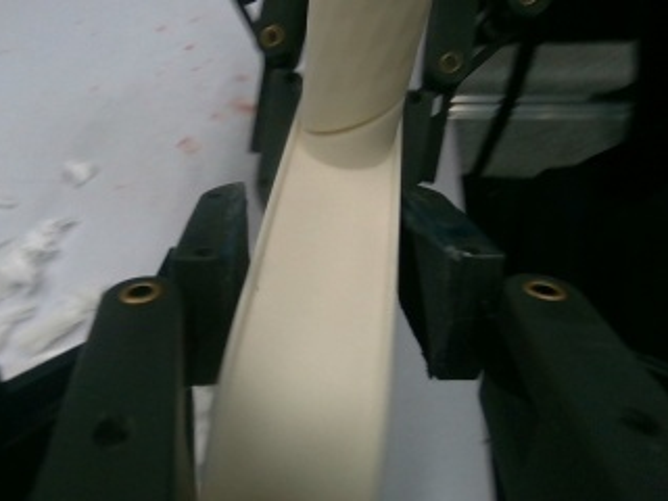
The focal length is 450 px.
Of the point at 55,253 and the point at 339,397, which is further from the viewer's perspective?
the point at 55,253

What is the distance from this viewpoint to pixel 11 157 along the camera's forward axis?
26.4cm

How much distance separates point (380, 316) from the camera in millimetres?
76

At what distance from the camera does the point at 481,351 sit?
0.08m

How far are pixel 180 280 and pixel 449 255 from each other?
0.05 meters

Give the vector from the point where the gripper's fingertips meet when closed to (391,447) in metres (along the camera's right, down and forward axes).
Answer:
(0.026, 0.077, 0.061)

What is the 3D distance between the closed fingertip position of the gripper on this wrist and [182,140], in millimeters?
189

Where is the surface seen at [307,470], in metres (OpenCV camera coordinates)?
(-0.004, 0.031, 0.063)

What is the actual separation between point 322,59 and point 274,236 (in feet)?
0.12

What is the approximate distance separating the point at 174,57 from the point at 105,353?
308mm

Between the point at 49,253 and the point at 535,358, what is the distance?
23.6 centimetres

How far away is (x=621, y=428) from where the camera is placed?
0.171ft

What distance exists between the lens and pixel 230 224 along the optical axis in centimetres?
8.7

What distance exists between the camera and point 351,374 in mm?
70

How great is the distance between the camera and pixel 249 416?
0.07 m

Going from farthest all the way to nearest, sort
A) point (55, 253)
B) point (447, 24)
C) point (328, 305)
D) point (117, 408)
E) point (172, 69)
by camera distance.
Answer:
point (172, 69) → point (55, 253) → point (447, 24) → point (328, 305) → point (117, 408)

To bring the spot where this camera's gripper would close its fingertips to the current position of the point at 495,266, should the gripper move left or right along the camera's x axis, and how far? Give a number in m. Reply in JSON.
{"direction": "right", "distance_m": 0.031}

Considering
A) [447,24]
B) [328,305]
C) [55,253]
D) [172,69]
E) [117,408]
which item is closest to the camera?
[117,408]

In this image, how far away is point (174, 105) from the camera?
0.28 metres

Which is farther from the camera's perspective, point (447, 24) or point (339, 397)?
point (447, 24)

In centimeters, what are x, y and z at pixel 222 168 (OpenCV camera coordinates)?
(-6.3, -4.6, 25.0)

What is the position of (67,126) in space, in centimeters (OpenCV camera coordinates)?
(-17.2, -8.1, 27.8)

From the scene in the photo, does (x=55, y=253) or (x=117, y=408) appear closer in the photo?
(x=117, y=408)

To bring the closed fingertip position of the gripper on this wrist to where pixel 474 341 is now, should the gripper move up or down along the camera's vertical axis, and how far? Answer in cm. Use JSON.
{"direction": "down", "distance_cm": 2.0}

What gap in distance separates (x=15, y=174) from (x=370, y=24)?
26.5 cm

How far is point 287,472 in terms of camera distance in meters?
0.06

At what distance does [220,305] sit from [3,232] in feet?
0.73
